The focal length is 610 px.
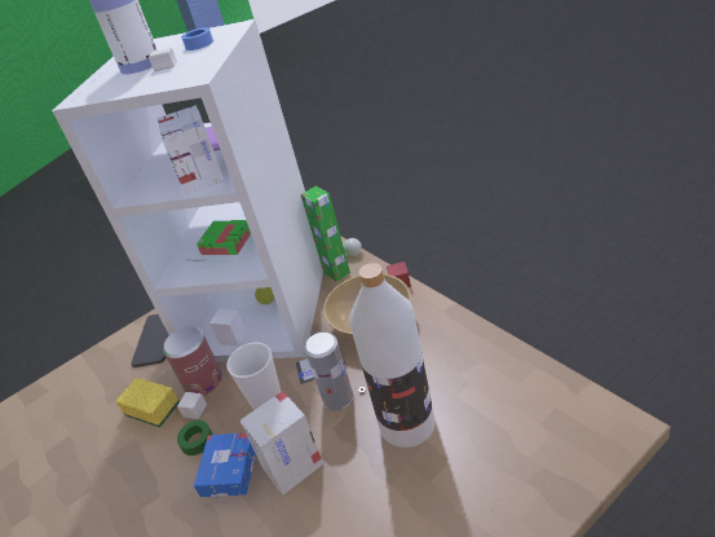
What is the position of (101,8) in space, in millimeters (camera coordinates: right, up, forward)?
(-370, 374, 848)

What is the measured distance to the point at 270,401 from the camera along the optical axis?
90.3cm

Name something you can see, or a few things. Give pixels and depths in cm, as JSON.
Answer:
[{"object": "bottle", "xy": [392, 360], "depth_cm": 82.4}, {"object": "box", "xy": [282, 441], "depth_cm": 86.8}]

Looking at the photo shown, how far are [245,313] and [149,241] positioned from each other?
0.264m

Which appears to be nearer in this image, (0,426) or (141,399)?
(141,399)

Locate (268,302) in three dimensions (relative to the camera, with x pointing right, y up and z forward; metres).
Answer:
(-0.179, -0.067, 1.216)

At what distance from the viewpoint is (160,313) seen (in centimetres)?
109.1

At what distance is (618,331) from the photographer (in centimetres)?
208.4

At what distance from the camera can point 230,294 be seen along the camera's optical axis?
1.286 metres

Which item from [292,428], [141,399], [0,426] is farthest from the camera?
[0,426]

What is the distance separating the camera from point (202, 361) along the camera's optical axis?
1060 mm

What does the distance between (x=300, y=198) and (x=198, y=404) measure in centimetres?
42.4

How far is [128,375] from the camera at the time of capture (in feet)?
3.869

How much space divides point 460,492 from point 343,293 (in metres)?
0.445

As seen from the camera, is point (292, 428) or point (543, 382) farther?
point (543, 382)

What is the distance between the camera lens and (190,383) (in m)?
1.074

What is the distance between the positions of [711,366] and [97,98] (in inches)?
73.63

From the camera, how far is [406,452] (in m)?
0.935
